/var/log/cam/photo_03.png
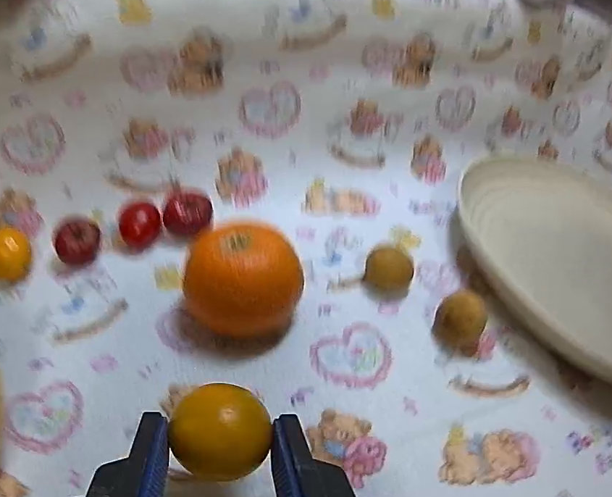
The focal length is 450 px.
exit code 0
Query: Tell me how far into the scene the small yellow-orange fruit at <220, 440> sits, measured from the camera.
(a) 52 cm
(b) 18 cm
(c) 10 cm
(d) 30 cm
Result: c
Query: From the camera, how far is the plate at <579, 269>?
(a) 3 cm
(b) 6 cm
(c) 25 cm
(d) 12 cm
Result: c
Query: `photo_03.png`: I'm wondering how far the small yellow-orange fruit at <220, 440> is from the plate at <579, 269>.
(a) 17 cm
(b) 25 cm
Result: b
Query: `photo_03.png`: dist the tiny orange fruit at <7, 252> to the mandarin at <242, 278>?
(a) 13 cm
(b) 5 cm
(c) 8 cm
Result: a
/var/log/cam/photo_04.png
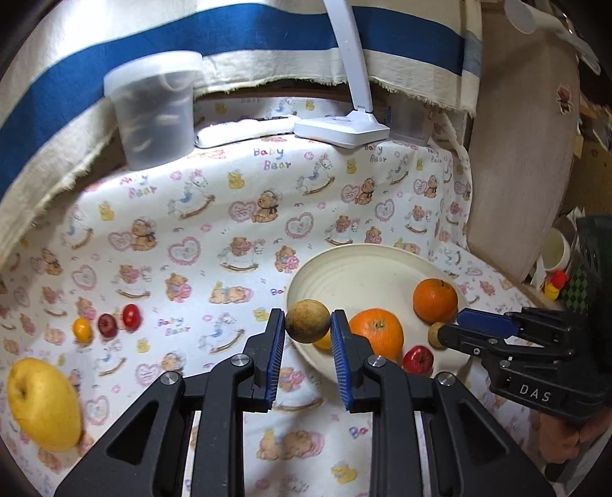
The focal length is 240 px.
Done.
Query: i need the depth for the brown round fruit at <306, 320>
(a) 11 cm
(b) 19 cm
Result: a
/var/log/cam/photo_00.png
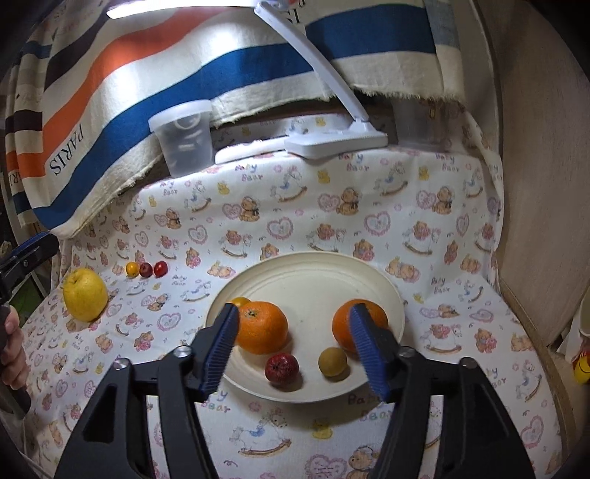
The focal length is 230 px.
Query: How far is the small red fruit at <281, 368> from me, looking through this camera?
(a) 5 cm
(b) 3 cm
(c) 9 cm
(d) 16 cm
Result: d
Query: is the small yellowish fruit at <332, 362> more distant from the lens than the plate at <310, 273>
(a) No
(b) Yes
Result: a
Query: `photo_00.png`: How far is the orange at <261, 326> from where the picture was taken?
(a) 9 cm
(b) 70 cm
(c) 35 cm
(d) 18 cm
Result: d
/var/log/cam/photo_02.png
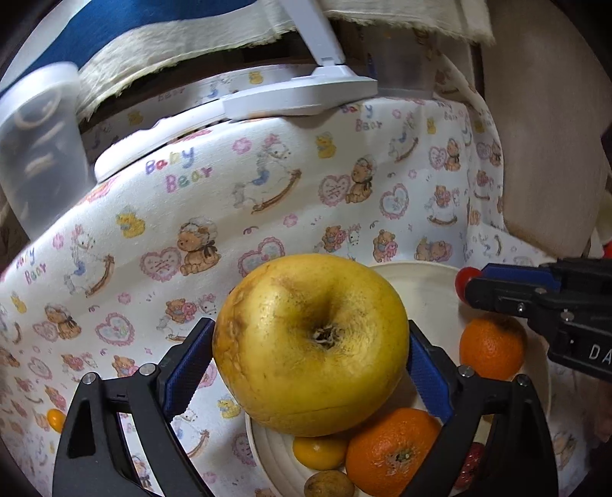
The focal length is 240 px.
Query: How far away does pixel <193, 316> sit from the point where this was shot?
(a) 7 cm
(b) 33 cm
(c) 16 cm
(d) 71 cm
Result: c
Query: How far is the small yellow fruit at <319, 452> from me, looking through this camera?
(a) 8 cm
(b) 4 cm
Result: a
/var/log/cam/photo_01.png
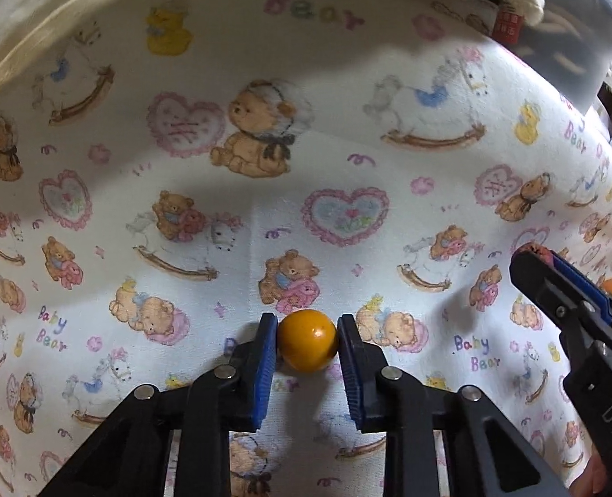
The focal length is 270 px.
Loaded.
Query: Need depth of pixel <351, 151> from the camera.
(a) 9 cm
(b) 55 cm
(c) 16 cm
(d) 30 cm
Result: a
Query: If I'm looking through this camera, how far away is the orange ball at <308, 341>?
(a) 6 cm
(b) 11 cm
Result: b
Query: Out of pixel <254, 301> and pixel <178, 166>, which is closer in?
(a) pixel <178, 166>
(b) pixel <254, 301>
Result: a
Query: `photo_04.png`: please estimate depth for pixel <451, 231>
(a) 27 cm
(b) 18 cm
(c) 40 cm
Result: c
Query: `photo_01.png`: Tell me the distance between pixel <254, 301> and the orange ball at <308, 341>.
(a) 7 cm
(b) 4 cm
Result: b
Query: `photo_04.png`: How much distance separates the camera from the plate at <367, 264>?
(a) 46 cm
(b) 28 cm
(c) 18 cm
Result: b
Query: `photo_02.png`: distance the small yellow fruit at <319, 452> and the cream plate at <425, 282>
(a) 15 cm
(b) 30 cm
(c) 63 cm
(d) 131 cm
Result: a
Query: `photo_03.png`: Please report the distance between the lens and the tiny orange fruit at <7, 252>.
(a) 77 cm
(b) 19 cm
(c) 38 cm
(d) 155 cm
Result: b
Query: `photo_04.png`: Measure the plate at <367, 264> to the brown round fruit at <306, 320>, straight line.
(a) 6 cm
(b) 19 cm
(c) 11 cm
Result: b
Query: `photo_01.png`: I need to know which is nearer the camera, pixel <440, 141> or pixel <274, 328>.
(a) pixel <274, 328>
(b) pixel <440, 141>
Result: b
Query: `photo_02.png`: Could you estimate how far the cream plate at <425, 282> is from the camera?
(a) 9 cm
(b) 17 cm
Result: b
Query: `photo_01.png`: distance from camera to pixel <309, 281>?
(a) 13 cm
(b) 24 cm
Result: a
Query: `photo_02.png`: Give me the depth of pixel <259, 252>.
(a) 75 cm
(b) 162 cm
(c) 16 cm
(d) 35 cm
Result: c
